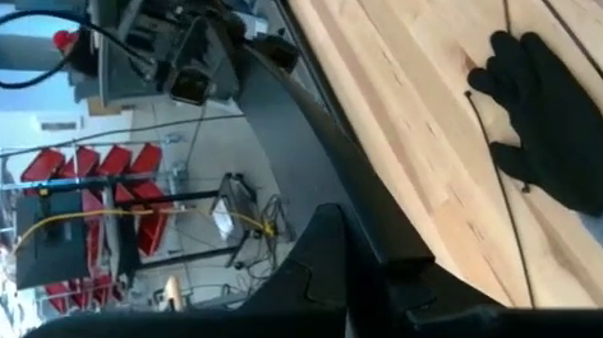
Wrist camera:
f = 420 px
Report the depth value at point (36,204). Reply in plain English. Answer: Seen from the camera, point (36,204) lies at a depth of 2.59 m.
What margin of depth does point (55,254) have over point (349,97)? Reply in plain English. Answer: Subtracting the depth of point (349,97) from that of point (55,254) gives 1.95 m.
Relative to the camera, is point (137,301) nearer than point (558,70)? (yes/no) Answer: no
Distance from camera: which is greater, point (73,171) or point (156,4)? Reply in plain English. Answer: As for point (73,171) and point (156,4), the farther away is point (73,171).
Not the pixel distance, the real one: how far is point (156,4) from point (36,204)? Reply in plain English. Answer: The distance from point (156,4) to point (36,204) is 2.72 m.
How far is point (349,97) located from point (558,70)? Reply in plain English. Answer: A straight line from point (349,97) to point (558,70) would be 0.34 m long.
